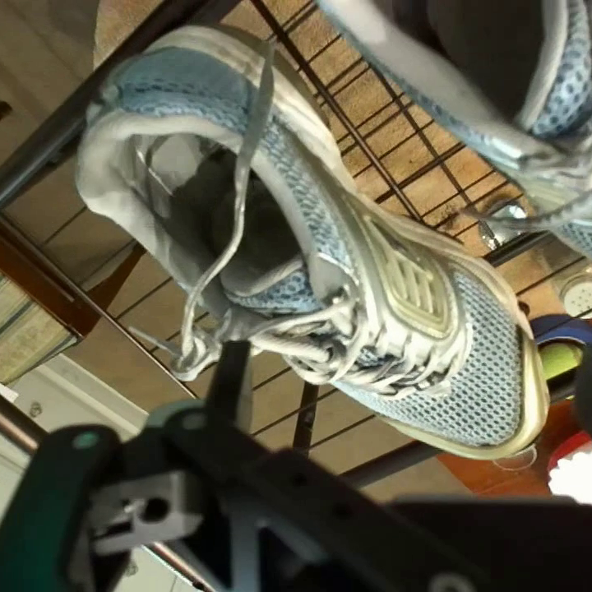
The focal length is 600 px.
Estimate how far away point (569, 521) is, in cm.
9.1
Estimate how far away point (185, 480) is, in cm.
11.0
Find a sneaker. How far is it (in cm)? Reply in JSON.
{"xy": [349, 290], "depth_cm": 20.9}
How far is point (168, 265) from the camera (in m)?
0.241
